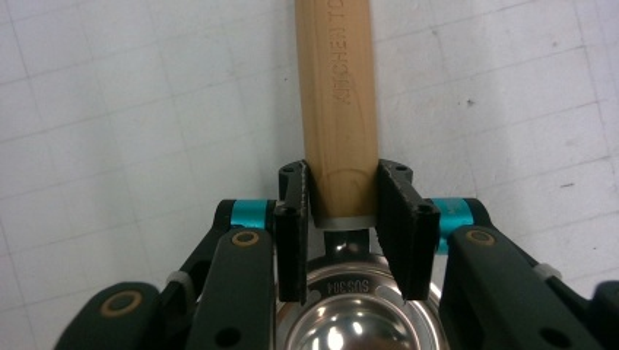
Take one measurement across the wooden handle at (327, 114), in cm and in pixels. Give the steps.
True span ≈ 2.0 cm
Edge pixels: (302, 116), (373, 111)
Apparent span = sqrt((373 - 302)^2 + (116 - 111)^2) = 71 px
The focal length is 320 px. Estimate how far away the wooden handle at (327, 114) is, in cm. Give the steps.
Distance from the camera = focal length * true span / apparent span = 320 * 2.0 / 71 = 9.0 cm
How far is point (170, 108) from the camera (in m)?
0.111
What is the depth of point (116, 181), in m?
0.112
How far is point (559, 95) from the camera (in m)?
0.108
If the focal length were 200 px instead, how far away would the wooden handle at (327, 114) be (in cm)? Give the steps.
Distance from the camera = focal length * true span / apparent span = 200 * 2.0 / 71 = 5.6 cm
